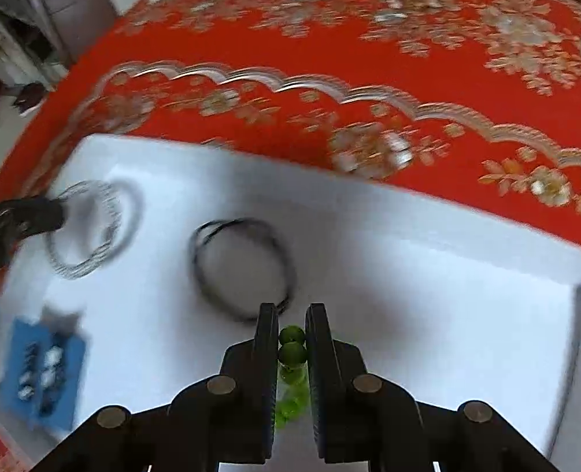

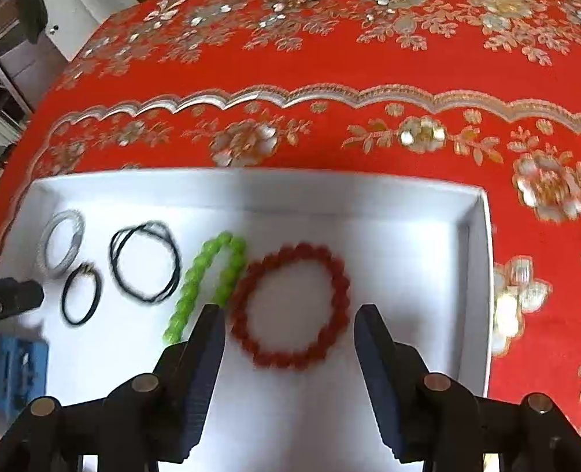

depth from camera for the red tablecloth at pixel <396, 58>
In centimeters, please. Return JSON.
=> {"value_cm": 23.4}
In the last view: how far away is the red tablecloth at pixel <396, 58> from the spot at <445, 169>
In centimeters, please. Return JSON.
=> {"value_cm": 10.5}
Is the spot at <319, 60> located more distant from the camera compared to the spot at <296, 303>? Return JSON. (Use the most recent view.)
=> {"value": true}
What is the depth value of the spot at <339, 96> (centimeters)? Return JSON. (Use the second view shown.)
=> {"value_cm": 23.3}
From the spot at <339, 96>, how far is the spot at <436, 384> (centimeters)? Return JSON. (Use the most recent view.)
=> {"value_cm": 20.6}
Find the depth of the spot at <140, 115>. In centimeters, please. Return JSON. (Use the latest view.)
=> {"value_cm": 29.1}
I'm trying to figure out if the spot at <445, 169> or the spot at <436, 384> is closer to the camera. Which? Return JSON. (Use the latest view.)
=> {"value": "spot at <436, 384>"}
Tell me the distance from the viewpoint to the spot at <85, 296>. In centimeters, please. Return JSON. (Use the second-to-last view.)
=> {"value_cm": 20.1}
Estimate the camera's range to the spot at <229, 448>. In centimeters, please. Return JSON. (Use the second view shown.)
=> {"value_cm": 15.8}
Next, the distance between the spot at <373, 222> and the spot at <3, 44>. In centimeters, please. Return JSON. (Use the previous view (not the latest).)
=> {"value_cm": 257.2}
